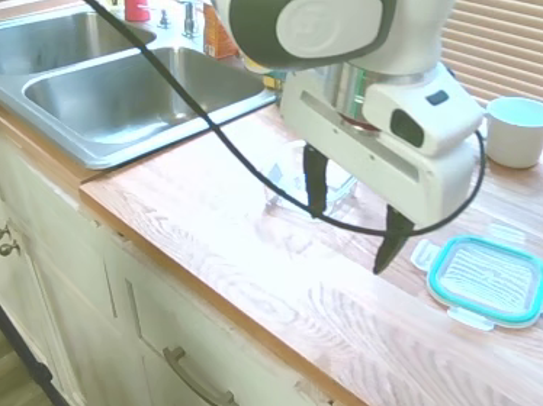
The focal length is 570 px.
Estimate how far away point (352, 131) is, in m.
0.490
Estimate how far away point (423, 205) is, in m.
0.449
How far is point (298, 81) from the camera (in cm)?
52.0
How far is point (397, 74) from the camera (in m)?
0.416
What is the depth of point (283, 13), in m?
0.338
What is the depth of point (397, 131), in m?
0.423
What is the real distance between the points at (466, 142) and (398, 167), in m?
0.057
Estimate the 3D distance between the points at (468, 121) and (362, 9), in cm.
13.1
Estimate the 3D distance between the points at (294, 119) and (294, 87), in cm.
3.4
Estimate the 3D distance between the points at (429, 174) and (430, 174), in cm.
0.1
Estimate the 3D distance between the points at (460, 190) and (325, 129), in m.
0.133
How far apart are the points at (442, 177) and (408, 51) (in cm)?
9.7
